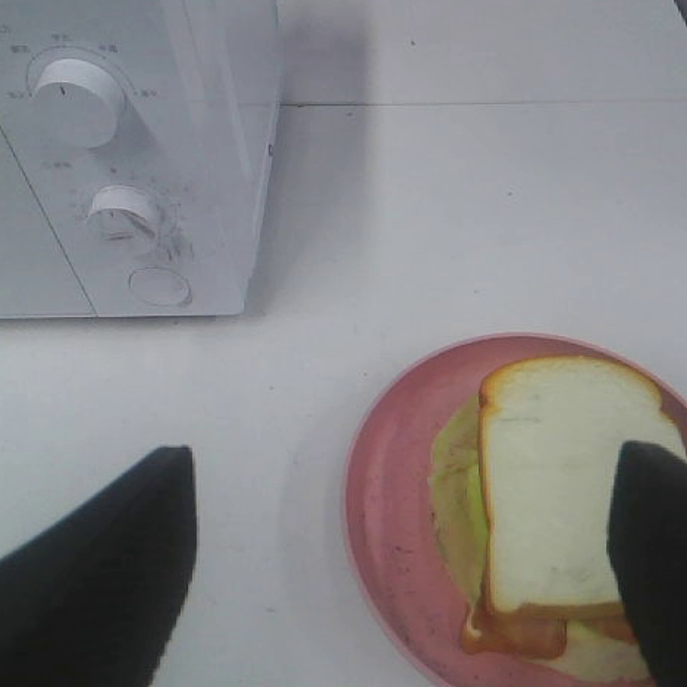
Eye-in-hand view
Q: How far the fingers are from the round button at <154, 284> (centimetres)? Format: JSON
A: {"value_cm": 35.9}
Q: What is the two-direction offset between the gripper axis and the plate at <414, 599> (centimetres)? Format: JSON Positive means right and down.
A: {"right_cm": 1.0, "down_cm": 19.8}
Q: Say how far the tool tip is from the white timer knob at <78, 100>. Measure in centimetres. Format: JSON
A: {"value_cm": 27.6}
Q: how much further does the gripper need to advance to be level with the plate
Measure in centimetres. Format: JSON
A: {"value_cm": 19.4}
